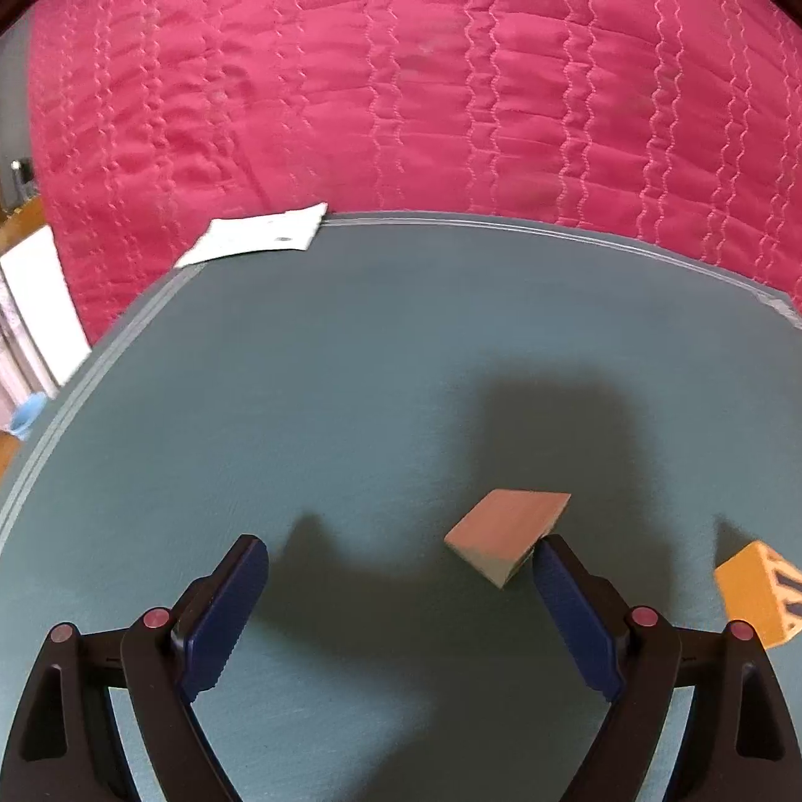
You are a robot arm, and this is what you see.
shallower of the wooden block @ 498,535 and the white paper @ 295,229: the wooden block
